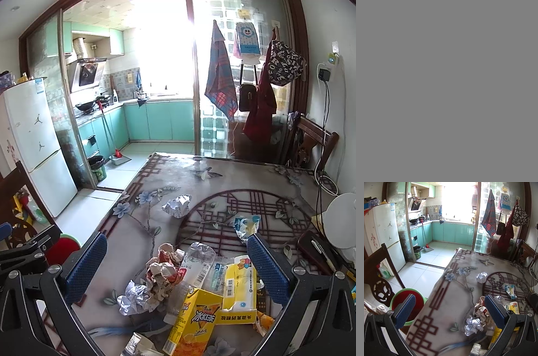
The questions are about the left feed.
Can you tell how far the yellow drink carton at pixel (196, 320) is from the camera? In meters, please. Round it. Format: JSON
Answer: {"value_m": 0.19}
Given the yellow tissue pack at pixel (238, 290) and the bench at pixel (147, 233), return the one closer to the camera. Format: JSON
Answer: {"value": "yellow tissue pack"}
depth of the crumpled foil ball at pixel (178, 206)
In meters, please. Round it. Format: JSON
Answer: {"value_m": 0.45}
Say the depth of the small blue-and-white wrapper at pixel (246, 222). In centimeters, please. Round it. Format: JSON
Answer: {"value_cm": 42}
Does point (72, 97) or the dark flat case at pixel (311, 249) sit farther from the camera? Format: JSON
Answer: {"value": "point (72, 97)"}
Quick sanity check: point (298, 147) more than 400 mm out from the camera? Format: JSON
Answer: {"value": true}
